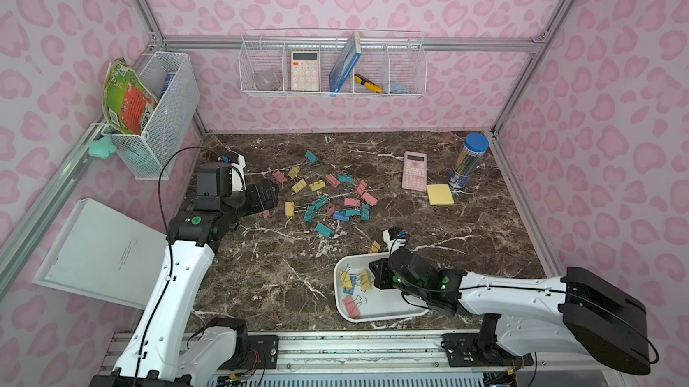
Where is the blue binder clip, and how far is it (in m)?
(353, 278), 0.843 m
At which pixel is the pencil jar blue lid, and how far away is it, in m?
(475, 145), 0.913 m
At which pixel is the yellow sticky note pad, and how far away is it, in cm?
(438, 195), 103.5 cm
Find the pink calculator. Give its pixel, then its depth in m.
(414, 171), 1.082 m
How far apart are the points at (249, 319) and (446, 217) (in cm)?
65.2
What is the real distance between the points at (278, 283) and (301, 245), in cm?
12.2
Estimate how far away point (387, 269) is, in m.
0.742
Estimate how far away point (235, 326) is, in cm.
64.9
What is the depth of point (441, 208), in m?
1.010
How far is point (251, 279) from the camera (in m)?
0.870
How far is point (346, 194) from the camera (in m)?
1.038
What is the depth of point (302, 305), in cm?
82.1
